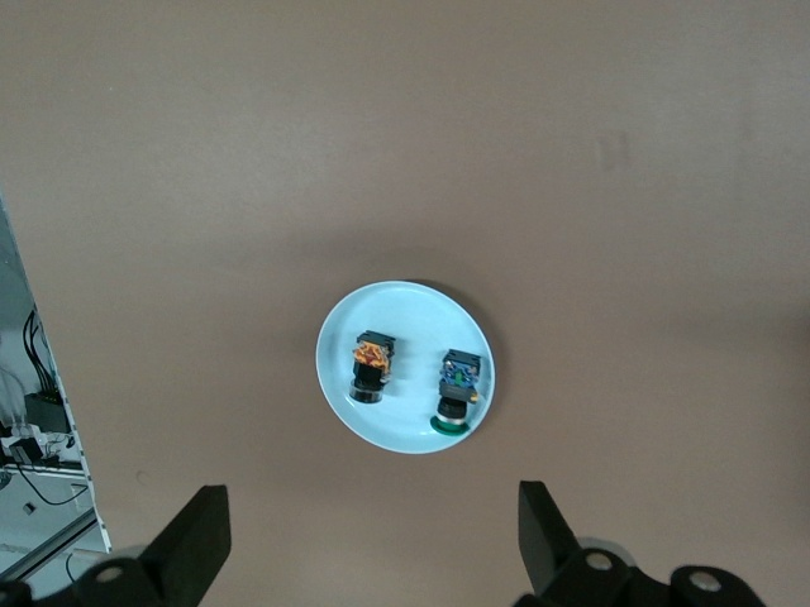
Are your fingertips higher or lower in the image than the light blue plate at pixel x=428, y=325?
In the image, the fingertips appear lower than the light blue plate at pixel x=428, y=325.
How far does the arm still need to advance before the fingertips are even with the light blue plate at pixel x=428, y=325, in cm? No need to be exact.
Close to 33 cm.
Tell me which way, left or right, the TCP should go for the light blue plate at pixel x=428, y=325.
right
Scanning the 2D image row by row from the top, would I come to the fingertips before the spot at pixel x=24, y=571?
Yes.
